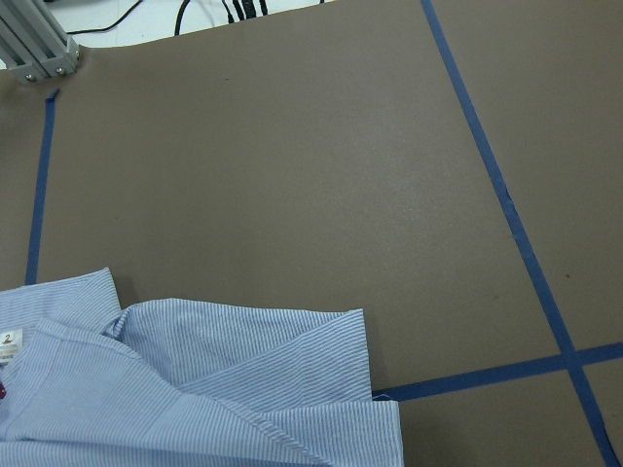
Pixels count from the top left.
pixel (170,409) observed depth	31 cm
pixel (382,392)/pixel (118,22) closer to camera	pixel (382,392)
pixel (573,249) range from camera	34 cm
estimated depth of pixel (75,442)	30 cm
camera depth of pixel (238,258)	36 cm
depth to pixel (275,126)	42 cm
